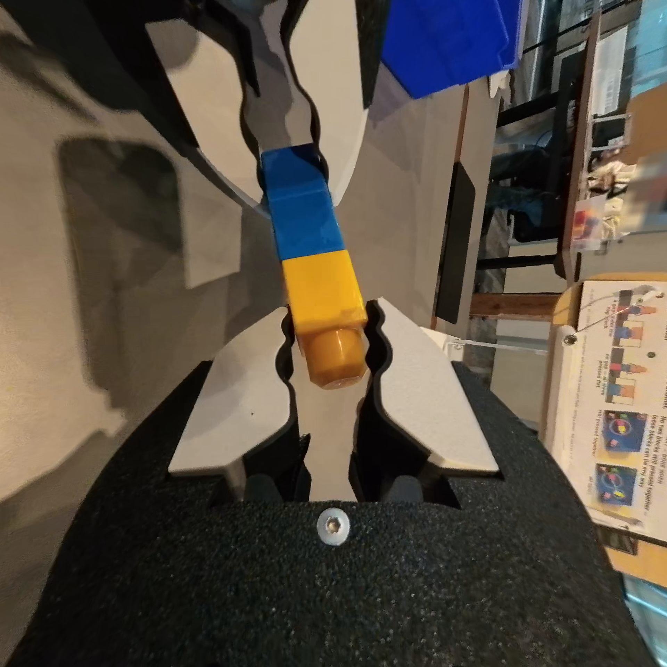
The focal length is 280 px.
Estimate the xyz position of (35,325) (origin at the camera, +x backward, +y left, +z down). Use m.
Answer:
(-0.124, 0.132, -0.003)

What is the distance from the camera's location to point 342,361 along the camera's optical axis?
4.45 inches

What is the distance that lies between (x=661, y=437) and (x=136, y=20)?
51.4 cm

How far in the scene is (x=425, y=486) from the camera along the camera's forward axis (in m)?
0.064

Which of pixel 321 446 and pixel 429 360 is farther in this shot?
pixel 321 446

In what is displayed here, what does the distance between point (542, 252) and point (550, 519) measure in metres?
4.183

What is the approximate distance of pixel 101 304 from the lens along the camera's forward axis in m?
0.140

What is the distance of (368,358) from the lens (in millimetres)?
115

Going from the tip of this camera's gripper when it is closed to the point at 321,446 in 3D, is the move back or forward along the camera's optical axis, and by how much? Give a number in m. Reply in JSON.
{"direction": "forward", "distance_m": 0.131}

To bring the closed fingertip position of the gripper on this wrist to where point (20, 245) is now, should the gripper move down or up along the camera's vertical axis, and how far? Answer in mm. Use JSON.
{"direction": "up", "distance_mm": 26}

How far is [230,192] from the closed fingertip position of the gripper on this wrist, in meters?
0.112

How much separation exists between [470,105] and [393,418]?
0.602 meters

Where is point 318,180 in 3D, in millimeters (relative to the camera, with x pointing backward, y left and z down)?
(-147, 8, -80)

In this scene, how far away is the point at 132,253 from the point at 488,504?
0.181 metres

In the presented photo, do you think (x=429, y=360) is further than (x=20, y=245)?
No

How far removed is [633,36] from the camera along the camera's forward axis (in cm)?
304.7

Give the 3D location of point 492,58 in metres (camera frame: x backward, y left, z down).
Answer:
(-0.261, -0.148, -0.257)

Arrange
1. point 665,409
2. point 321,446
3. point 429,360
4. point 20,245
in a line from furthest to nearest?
point 665,409 > point 321,446 > point 20,245 > point 429,360

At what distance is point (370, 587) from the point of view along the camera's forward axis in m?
0.041

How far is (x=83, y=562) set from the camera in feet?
0.155

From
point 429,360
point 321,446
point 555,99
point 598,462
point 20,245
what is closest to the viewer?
point 429,360

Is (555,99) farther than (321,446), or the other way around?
(555,99)

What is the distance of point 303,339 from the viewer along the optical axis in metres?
0.118

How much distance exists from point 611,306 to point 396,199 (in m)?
0.268

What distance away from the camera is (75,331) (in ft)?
0.439

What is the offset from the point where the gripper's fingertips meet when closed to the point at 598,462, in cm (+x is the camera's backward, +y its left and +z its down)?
(-18.2, -30.7, 16.1)

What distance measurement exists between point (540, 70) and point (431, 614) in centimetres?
578.5
